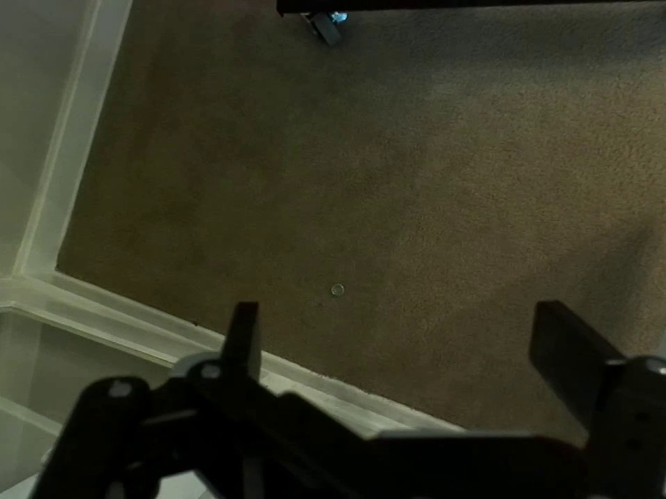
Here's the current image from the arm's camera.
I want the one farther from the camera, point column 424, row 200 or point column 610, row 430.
Point column 424, row 200, by depth.
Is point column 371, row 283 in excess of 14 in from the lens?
Yes
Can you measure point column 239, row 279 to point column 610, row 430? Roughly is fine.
Somewhere around 35 in.
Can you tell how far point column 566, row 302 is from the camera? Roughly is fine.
I'd estimate 32 in.
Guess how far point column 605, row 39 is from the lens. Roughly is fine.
That's 32 in.
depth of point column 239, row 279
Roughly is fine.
I'd estimate 37 in.
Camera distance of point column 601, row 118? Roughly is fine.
The depth is 32 in.
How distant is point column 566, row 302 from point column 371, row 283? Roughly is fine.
About 12 in apart.
